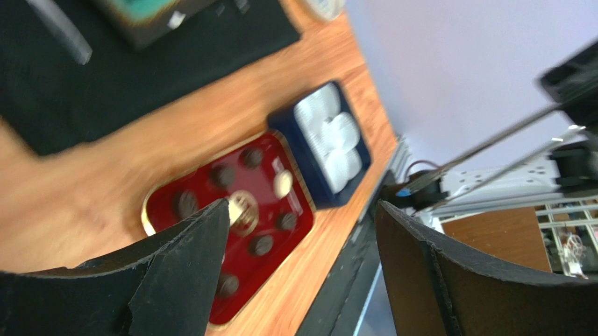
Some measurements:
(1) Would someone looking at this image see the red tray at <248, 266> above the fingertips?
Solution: No
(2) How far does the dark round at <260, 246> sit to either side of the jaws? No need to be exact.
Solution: Left 54 mm
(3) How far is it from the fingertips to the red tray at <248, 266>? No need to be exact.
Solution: About 262 mm
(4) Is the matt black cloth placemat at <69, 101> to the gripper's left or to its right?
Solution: Left
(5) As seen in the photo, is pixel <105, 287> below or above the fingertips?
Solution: Below
